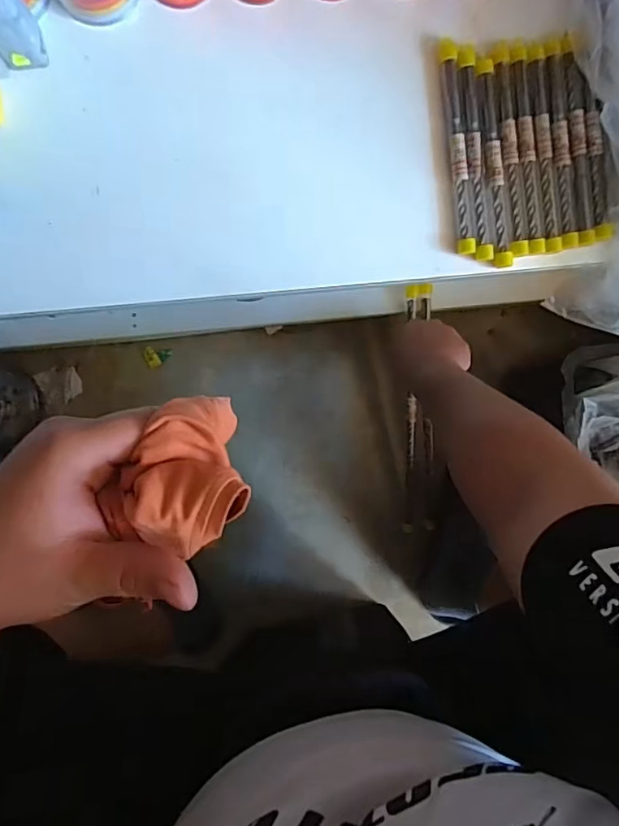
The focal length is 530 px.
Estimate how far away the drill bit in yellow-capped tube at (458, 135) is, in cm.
41.3
